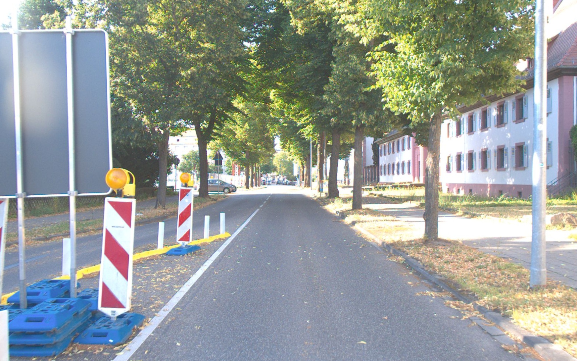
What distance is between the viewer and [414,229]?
14655 millimetres

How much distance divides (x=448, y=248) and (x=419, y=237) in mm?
1878

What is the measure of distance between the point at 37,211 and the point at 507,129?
1185 inches

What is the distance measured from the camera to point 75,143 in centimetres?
529

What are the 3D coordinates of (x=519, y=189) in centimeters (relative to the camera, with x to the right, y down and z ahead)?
(1528, 58, 3488)

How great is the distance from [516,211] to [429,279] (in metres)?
13.7

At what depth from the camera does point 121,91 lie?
20.5 meters

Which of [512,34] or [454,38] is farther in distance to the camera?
[454,38]

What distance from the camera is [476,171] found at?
42.7 m

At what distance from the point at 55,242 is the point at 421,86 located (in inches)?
370

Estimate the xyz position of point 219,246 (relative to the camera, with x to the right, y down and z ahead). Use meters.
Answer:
(-1.52, 1.38, 11.89)

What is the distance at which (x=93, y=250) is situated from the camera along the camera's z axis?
11409 millimetres

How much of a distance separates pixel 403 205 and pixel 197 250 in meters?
17.3

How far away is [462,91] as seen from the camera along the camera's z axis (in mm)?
10856

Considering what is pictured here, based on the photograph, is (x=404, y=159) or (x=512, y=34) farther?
(x=404, y=159)

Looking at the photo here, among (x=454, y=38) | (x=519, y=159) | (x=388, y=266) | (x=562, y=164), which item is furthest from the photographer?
(x=519, y=159)

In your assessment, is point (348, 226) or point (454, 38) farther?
point (348, 226)

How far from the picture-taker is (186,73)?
2144cm

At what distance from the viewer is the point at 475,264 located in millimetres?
8684

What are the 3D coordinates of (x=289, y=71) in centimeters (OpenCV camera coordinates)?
(6, -641, 3290)

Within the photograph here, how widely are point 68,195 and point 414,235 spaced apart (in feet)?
29.8

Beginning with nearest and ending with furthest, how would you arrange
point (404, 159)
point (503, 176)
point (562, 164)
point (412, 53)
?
point (412, 53) → point (562, 164) → point (503, 176) → point (404, 159)

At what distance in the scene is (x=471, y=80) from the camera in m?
11.1
